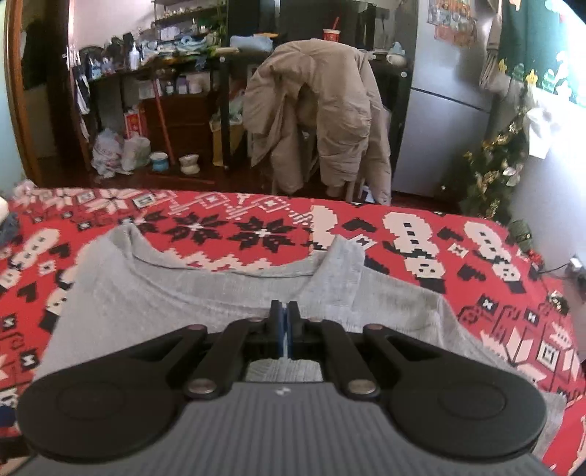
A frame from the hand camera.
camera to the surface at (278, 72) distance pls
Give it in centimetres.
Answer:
That's 81.2 cm.
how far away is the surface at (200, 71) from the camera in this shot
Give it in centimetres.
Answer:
Somewhere near 136.7 cm.
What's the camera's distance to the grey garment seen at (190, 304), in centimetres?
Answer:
20.0 cm.
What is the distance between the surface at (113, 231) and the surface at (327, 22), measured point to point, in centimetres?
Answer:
Approximately 178.2 cm.
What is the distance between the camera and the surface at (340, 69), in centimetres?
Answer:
Depth: 72.1 cm.
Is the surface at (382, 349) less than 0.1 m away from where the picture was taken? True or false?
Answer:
True.
